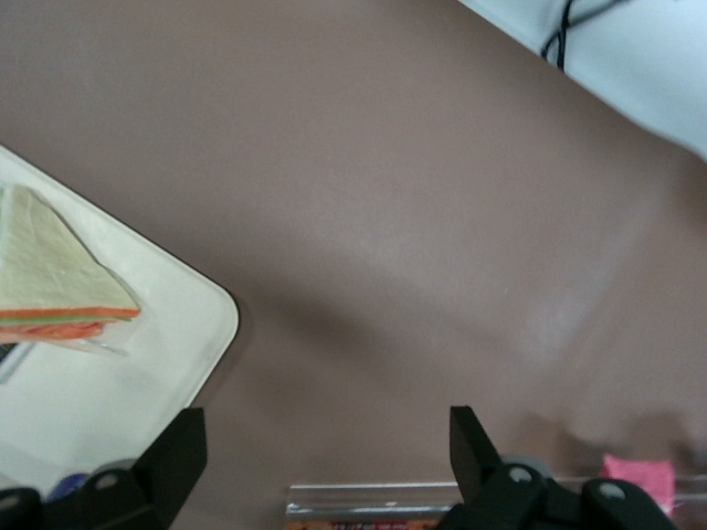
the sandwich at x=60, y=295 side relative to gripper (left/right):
Left
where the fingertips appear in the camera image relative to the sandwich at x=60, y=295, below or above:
Below
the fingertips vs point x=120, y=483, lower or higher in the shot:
Higher
